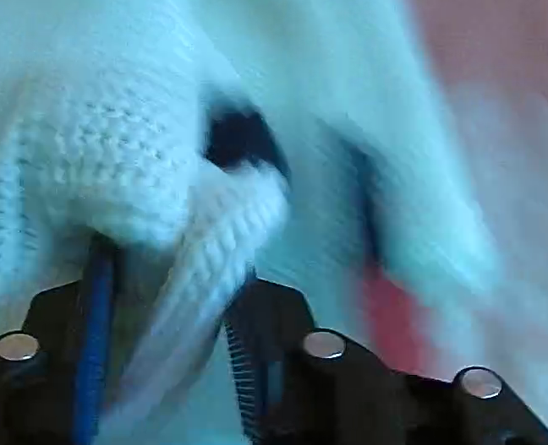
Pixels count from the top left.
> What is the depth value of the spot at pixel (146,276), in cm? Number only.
10.9
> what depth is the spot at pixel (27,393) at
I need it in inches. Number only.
2.8
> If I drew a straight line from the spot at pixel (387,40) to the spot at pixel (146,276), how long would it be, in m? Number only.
0.123
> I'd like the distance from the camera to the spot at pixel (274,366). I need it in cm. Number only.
8.4
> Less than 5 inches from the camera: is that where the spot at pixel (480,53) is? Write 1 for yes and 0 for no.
0
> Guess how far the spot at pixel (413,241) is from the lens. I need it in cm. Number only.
15.6
